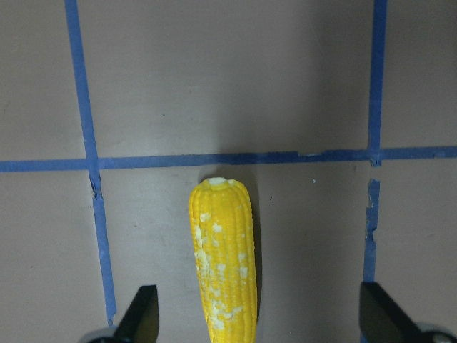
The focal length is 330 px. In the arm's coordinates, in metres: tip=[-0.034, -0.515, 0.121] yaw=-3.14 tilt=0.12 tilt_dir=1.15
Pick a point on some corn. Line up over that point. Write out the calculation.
Corn: at (219, 204)
Going straight down, the gripper lands at: (252, 219)
Error right in the picture ≈ -0.024 m
Error up in the picture ≈ 0.016 m
Picture right, in the arm's axes = (cos(yaw), sin(yaw)) = (cos(-3.14), sin(-3.14)) = (-1.000, -0.002)
Picture up, in the arm's axes = (-sin(yaw), cos(yaw)) = (0.002, -1.000)
Move = error right × picture right + error up × picture up = -0.024 × (-1.000, -0.002) + 0.016 × (0.002, -1.000) = (0.024, -0.016) m
Goal = tip + move = (-0.034, -0.515) + (0.024, -0.016) = (-0.010, -0.531) m
Distance to move = √(0.024² + (-0.016)²) = 0.029 m
Lined up before moving (within 0.02 m)? 0.029 ≥ 0.02, so no
